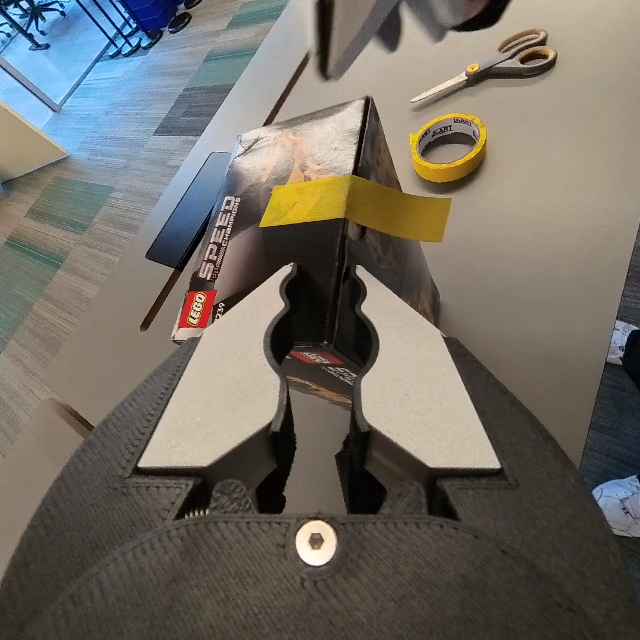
1. From the camera's viewpoint, is the spot at (636, 105) closer in than the spot at (267, 225)? Return a boolean.
false
2. From the camera's viewpoint, is the spot at (338, 17) closer in than the spot at (578, 92)? Return a boolean.
true
3. From the camera's viewpoint, is the spot at (88, 438) closer in than the spot at (565, 323)? Return a boolean.
true
